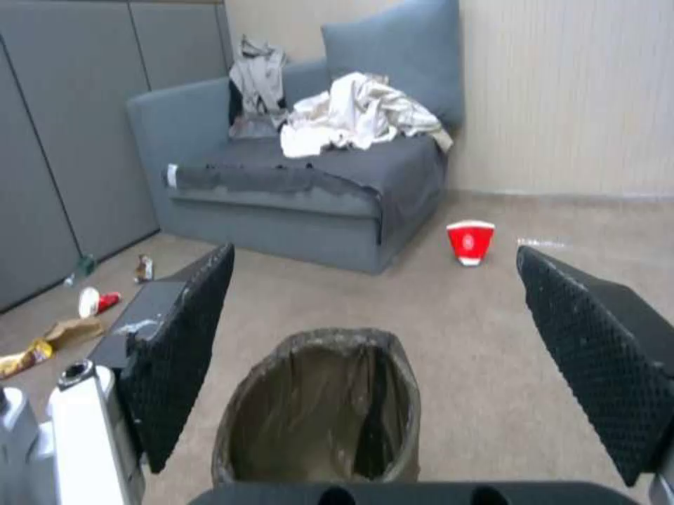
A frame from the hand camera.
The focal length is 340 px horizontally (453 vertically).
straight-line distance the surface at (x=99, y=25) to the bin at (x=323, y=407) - 1.8 m
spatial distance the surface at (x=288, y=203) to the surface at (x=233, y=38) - 1.3 m
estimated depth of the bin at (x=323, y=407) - 0.6 m
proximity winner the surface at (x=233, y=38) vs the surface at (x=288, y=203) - The surface at (x=288, y=203)
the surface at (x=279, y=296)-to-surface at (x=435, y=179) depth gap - 0.2 m
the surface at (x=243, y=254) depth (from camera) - 1.5 m
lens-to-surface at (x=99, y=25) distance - 1.6 m
